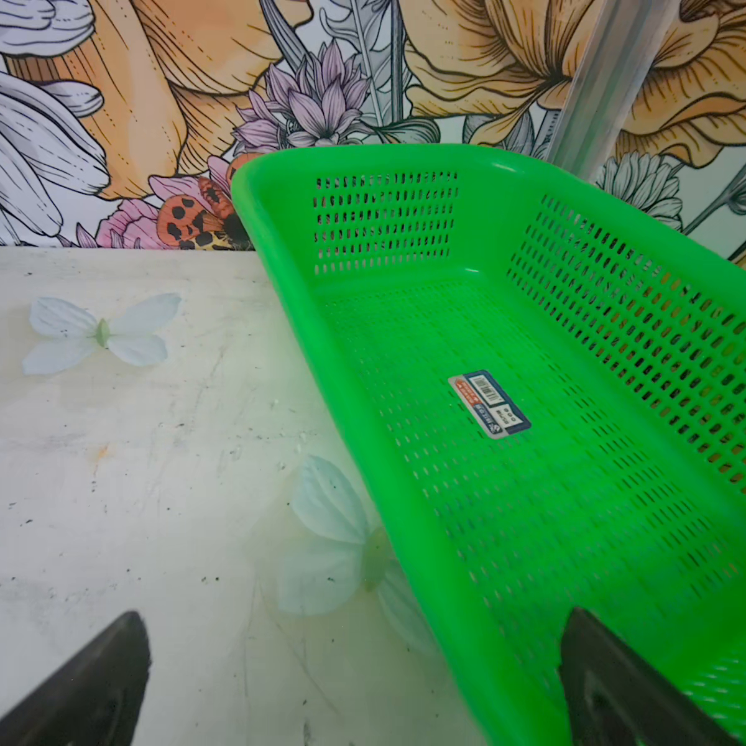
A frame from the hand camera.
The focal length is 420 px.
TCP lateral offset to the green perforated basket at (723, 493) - right by 221 millimeters
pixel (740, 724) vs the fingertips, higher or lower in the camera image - lower
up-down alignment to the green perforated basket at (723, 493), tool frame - down by 74 millimeters
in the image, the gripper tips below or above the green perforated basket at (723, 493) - below
